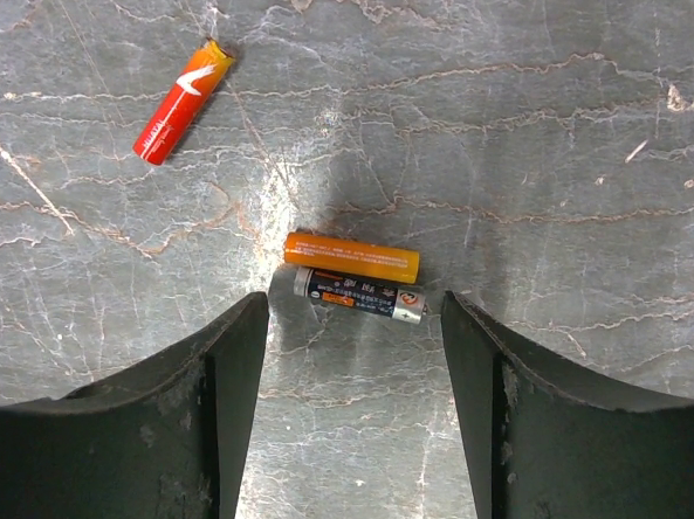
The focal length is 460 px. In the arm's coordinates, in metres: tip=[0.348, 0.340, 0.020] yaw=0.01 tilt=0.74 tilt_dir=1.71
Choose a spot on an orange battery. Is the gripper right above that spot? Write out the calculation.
Orange battery: pixel (344, 256)
Going straight down, the gripper lands at: (352, 304)
Error right in the picture ≈ -0.003 m
Error up in the picture ≈ 0.016 m
Picture right, in the arm's axes = (cos(yaw), sin(yaw)) = (cos(0.01), sin(0.01)) = (1.000, 0.010)
Picture up, in the arm's axes = (-sin(yaw), cos(yaw)) = (-0.010, 1.000)
Move = error right × picture right + error up × picture up = -0.003 × (1.000, 0.010) + 0.016 × (-0.010, 1.000) = (-0.003, 0.016) m
Goal = tip + move = (0.348, 0.340) + (-0.003, 0.016) = (0.345, 0.356) m
Distance to move = √((-0.003)² + 0.016²) = 0.016 m
Lined up (within 0.02 m)? 0.016 < 0.02, so yes
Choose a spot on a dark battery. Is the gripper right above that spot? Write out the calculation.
Dark battery: pixel (350, 291)
Going straight down, the gripper lands at: (352, 304)
Error right in the picture ≈ -0.001 m
Error up in the picture ≈ 0.005 m
Picture right, in the arm's axes = (cos(yaw), sin(yaw)) = (cos(0.01), sin(0.01)) = (1.000, 0.010)
Picture up, in the arm's axes = (-sin(yaw), cos(yaw)) = (-0.010, 1.000)
Move = error right × picture right + error up × picture up = -0.001 × (1.000, 0.010) + 0.005 × (-0.010, 1.000) = (-0.001, 0.005) m
Goal = tip + move = (0.348, 0.340) + (-0.001, 0.005) = (0.347, 0.345) m
Distance to move = √((-0.001)² + 0.005²) = 0.005 m
Lined up (within 0.02 m)? 0.005 < 0.02, so yes
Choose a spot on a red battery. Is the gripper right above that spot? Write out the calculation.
Red battery: pixel (201, 75)
Going straight down, the gripper lands at: (352, 304)
Error right in the picture ≈ -0.045 m
Error up in the picture ≈ 0.071 m
Picture right, in the arm's axes = (cos(yaw), sin(yaw)) = (cos(0.01), sin(0.01)) = (1.000, 0.010)
Picture up, in the arm's axes = (-sin(yaw), cos(yaw)) = (-0.010, 1.000)
Move = error right × picture right + error up × picture up = -0.045 × (1.000, 0.010) + 0.071 × (-0.010, 1.000) = (-0.046, 0.071) m
Goal = tip + move = (0.348, 0.340) + (-0.046, 0.071) = (0.302, 0.411) m
Distance to move = √((-0.046)² + 0.071²) = 0.085 m
Lined up (within 0.02 m)? 0.085 ≥ 0.02, so no
